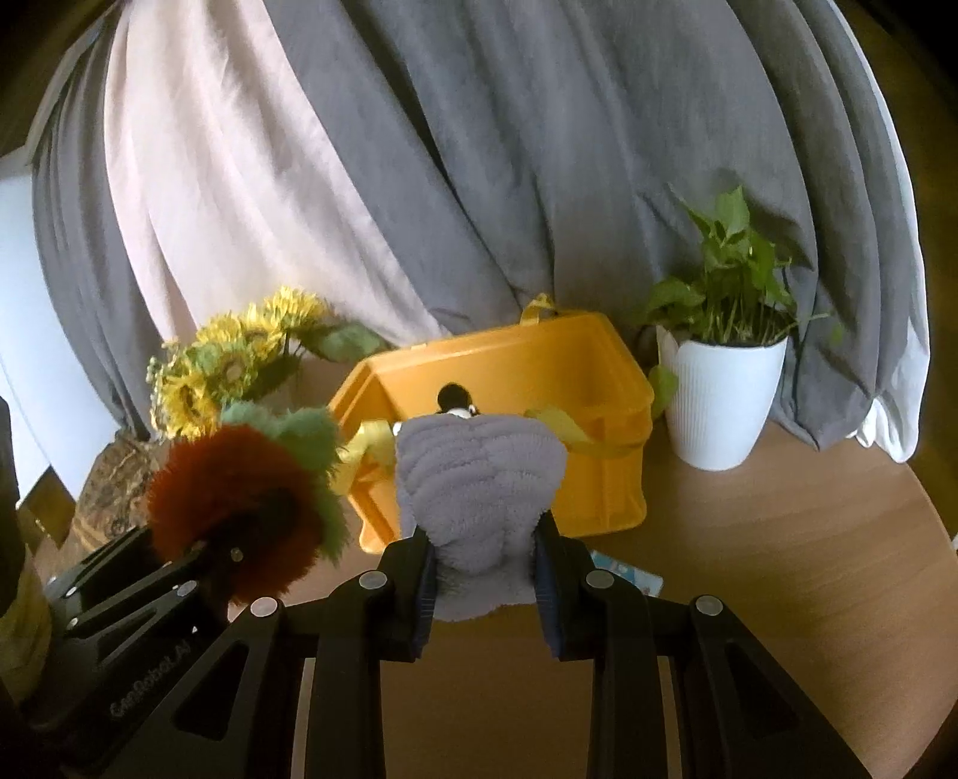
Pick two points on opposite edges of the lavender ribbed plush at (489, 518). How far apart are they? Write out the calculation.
Actual size: about 3.8 cm
Edge pixels: (400, 517), (538, 519)
Size in pixels = sqrt((538 - 400)^2 + (519 - 517)^2) = 138 px
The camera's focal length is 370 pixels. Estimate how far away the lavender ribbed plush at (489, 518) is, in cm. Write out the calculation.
Distance = focal length * actual size / size in pixels = 370 * 3.8 / 138 = 10.2 cm
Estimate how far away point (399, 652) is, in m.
0.061
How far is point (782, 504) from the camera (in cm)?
27.2
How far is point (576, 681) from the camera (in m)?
0.213
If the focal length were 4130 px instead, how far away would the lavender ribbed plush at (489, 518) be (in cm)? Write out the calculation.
Distance = focal length * actual size / size in pixels = 4130 * 3.8 / 138 = 113.7 cm
